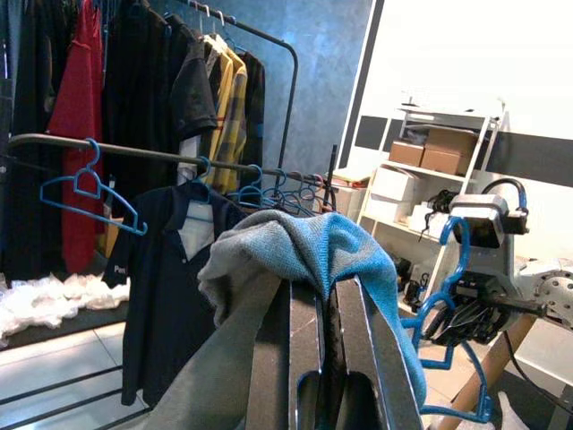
The point at x=552, y=312 is farther from the camera than the cloth seen at x=313, y=252 by 0.348 meters.
The segment joining the cloth seen at x=313, y=252 and the point at x=172, y=219 has a length of 0.950 meters.
The distance between the lens and the point at x=253, y=81 is 1.194 meters.
The distance from the camera to the point at x=132, y=378 is 0.982 meters.
The depth at the point at x=257, y=391 is 0.066 meters.
The depth at the point at x=17, y=327 is 1.269 meters.
From the lens, the point at x=172, y=219 is about 0.983 meters away.
Relative to the camera, the point at x=364, y=349 sits at a depth of 0.069 meters.
